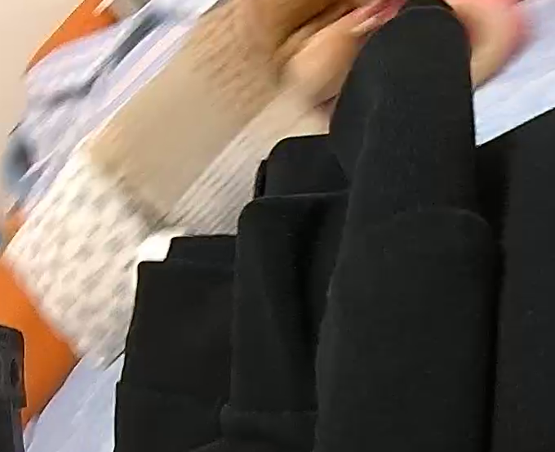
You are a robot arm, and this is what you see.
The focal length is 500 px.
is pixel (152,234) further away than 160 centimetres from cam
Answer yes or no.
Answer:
No
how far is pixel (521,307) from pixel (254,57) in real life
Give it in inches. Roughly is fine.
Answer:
Just about 33 inches.
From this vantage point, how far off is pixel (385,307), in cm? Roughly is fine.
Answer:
7 centimetres, roughly.
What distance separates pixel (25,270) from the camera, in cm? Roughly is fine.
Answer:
It's roughly 112 centimetres from the lens.
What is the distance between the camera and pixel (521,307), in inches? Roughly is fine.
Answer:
That's 3 inches.
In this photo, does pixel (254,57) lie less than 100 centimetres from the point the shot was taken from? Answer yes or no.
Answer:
Yes
